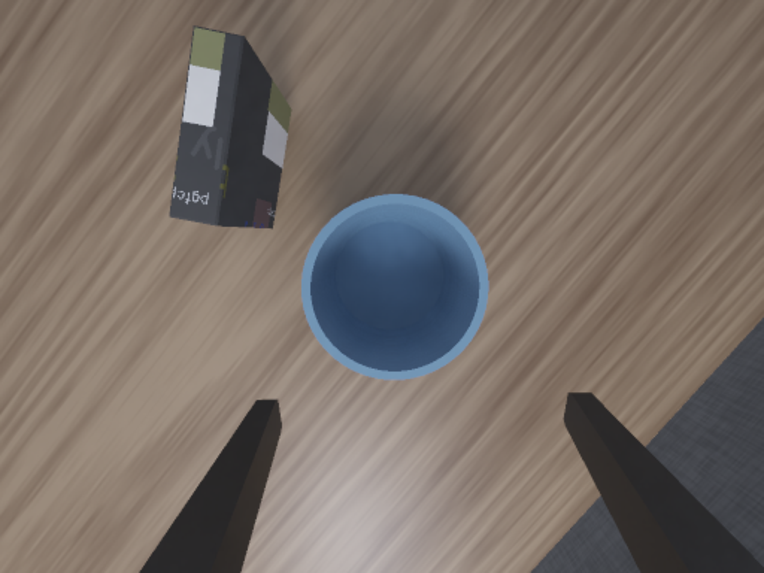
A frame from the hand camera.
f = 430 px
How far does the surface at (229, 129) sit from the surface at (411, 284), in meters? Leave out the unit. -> 0.128
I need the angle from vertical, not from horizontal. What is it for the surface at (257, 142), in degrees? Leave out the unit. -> 0
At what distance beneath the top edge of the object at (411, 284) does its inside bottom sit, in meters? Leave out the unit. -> 0.057
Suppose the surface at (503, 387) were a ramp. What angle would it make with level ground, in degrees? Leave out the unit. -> 0
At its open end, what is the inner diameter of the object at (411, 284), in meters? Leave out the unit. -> 0.072
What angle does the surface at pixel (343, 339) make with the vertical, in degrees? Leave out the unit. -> 4
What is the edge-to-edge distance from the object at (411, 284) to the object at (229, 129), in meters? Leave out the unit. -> 0.030
